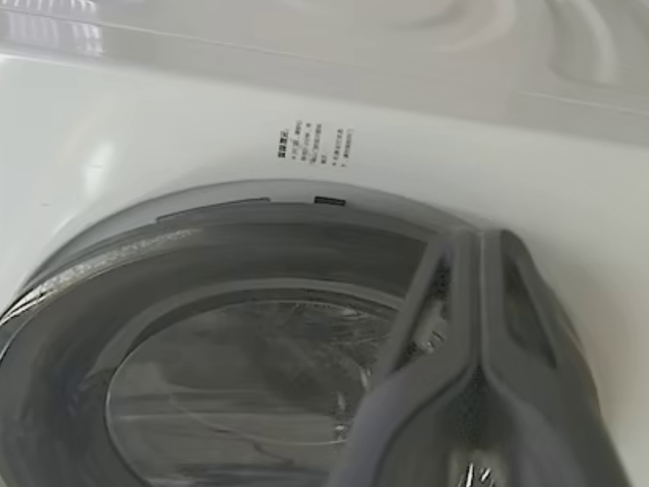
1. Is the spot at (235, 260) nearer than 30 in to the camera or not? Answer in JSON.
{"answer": true}
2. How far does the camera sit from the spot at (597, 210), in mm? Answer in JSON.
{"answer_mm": 502}
